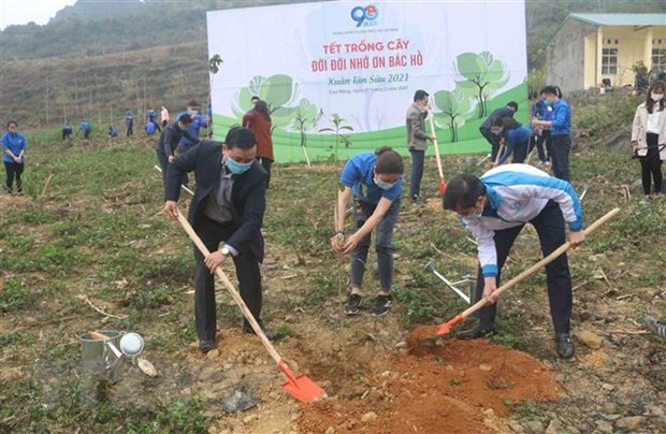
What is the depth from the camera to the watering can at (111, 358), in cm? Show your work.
Edge pixels: (80, 346), (144, 346)
True span parallel to the image plane ≈ 34.8 cm
Span in the image = 144 − 80 = 64 px
Focal length ≈ 600 px
Depth = focal length × true span / span in the image = 600 × 34.8 / 64 = 326.2 cm
